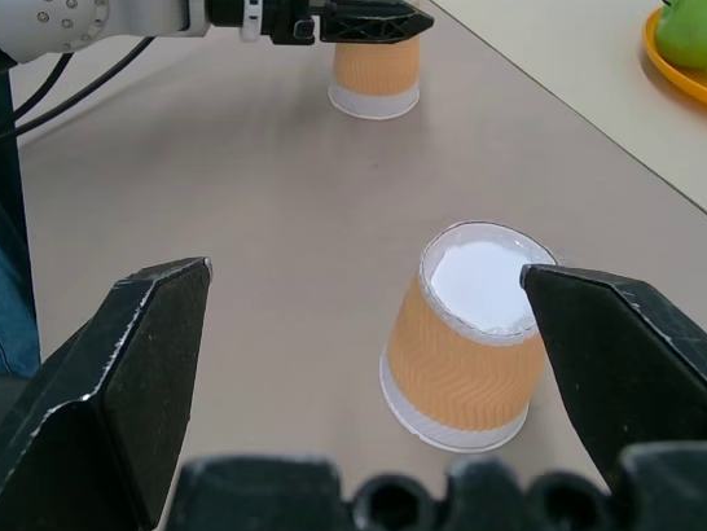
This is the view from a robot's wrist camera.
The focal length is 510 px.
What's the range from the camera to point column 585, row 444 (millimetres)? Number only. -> 86
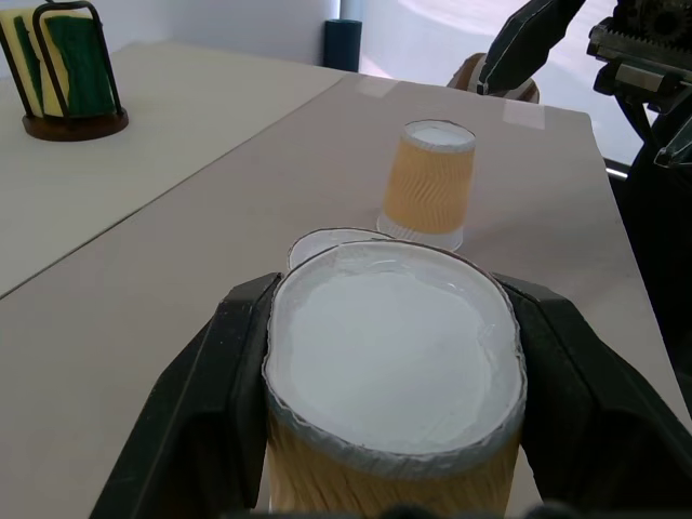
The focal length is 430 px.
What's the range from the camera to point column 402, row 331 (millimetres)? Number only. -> 77
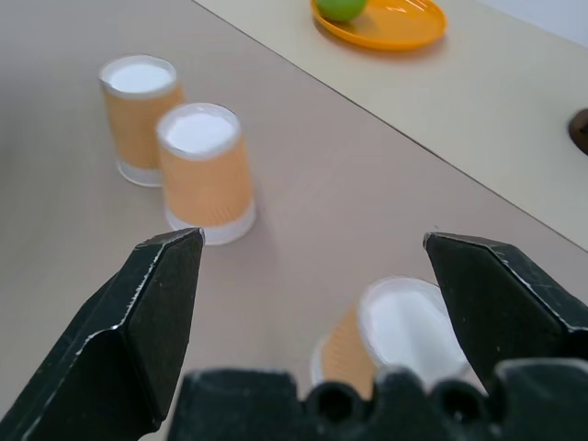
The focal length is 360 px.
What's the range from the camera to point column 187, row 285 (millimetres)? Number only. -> 88
